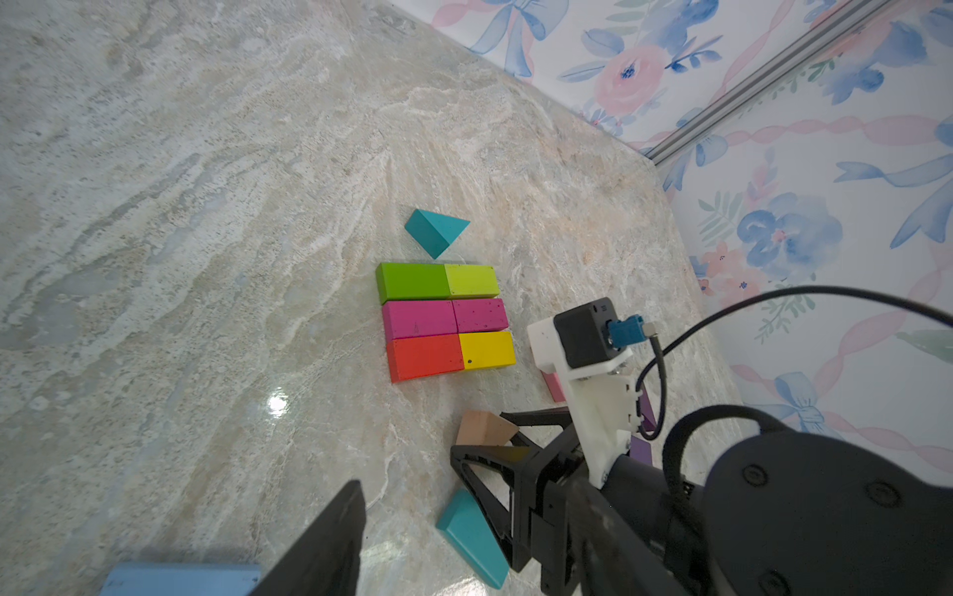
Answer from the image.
[request] Robot, how far forward along the gripper's axis is the pink block located at (412, 317) from your fingertips? In millimetres, please.
[reply] 172 mm
[request] Compute the distance along the gripper's forward axis from the finger tips to the teal block located at (435, 230). In millimetres, please.
[reply] 229 mm
[request] In the wrist view, how should the gripper be shifted to sit in line with the teal block located at (435, 230)? In millimetres, please.
[reply] Left: 30 mm, up: 8 mm
